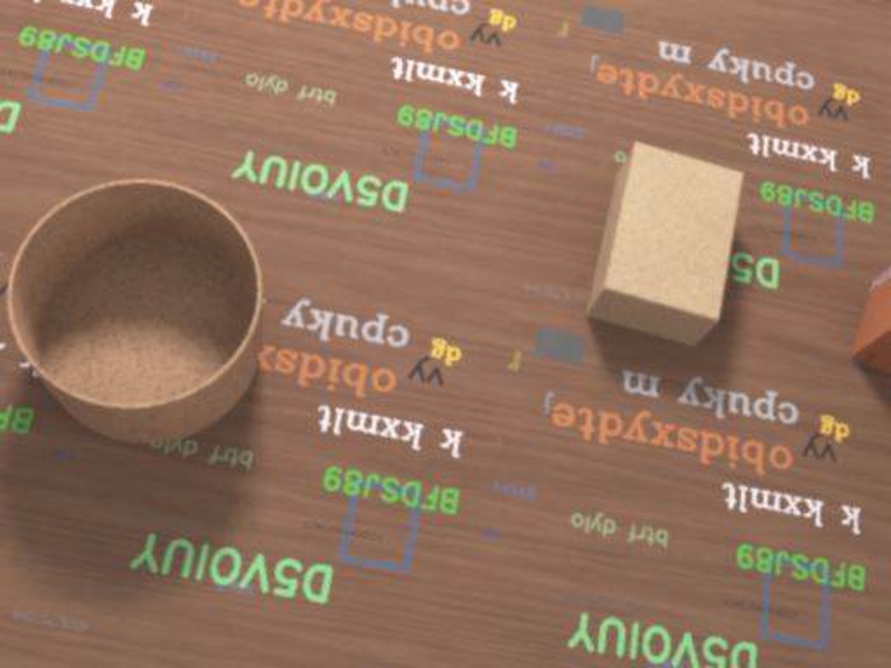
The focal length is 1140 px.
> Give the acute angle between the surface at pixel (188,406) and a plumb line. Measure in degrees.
0°
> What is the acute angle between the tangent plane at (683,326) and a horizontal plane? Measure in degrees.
90°
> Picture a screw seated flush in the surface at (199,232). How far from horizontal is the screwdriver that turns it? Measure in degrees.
2°
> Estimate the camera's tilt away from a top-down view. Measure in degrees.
22°
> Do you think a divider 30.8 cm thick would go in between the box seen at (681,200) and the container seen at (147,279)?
no
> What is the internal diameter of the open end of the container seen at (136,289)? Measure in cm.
9.6 cm
